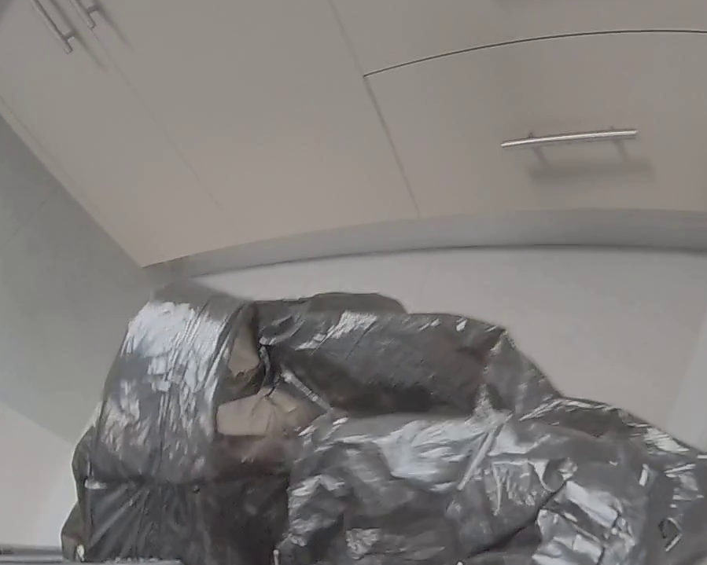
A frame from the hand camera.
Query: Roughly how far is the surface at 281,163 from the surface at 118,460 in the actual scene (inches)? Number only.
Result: 23.9
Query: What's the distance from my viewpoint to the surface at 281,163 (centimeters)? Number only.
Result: 65.4
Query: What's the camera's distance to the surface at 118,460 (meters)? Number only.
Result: 0.095
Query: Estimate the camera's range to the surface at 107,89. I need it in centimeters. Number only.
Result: 64.7
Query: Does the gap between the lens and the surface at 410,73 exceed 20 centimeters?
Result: Yes.
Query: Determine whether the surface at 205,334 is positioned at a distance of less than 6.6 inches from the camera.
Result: Yes.
